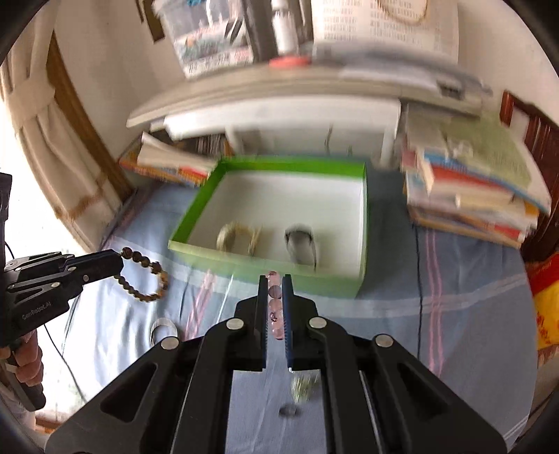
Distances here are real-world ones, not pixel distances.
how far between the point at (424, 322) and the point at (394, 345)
~25.0 centimeters.

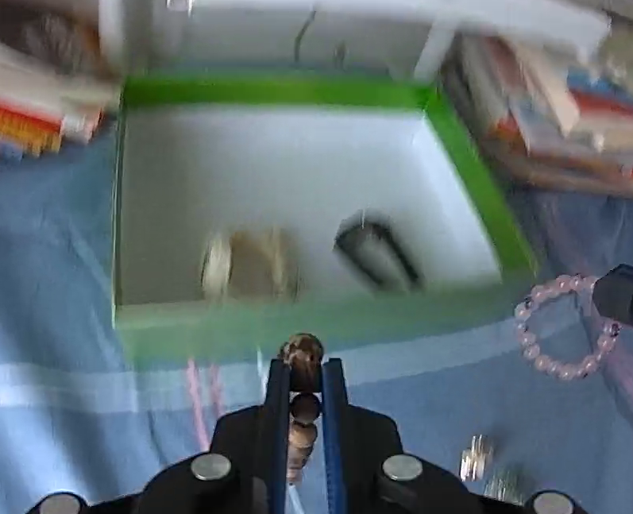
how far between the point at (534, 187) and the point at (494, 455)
~27.9 centimeters.

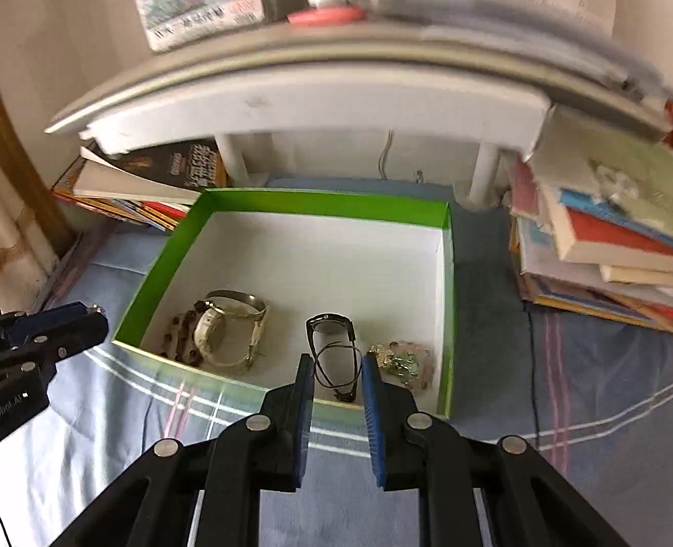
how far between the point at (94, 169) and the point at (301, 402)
~40.7 centimeters.

